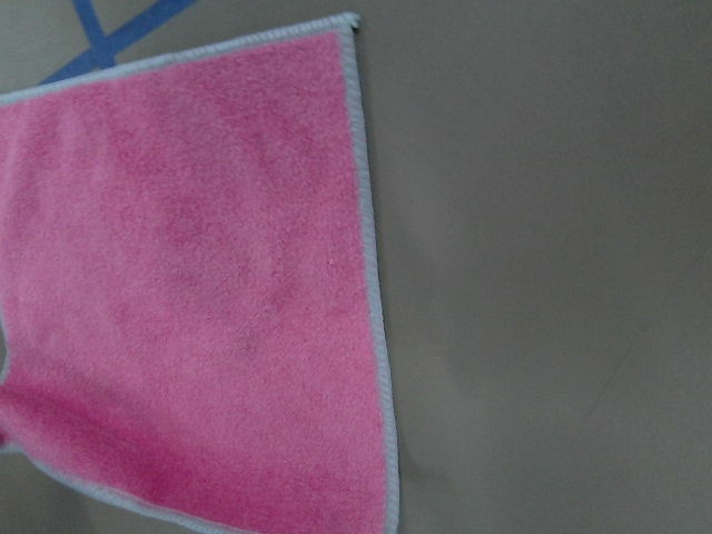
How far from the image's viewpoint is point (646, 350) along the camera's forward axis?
0.204m

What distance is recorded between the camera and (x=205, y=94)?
0.237 metres

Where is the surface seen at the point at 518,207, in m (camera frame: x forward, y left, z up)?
(0.208, -0.066, 0.023)

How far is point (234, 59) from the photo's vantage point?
230 millimetres

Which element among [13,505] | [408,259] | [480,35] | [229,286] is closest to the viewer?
[480,35]

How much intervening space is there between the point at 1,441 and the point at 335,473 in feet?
0.688

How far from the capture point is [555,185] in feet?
0.662

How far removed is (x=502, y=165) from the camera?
8.12 inches

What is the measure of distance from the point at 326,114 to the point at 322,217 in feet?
0.148

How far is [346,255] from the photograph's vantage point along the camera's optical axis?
23.3 centimetres

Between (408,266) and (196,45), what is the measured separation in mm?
141

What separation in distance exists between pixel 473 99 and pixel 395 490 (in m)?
0.182

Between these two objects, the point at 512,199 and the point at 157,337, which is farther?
the point at 157,337

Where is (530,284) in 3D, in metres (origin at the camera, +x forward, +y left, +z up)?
(0.212, -0.072, -0.008)

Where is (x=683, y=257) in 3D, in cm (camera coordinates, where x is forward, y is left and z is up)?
(19.3, -12.4, 0.3)

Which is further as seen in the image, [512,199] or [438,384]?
[438,384]

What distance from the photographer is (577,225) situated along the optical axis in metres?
0.202

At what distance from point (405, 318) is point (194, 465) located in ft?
0.487

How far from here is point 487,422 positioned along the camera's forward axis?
9.06 inches

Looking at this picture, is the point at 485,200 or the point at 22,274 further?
the point at 22,274

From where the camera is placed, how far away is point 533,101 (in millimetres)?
198

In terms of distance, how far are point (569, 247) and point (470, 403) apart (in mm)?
81

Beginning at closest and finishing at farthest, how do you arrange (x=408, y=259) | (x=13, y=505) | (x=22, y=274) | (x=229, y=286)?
(x=408, y=259) → (x=229, y=286) → (x=22, y=274) → (x=13, y=505)
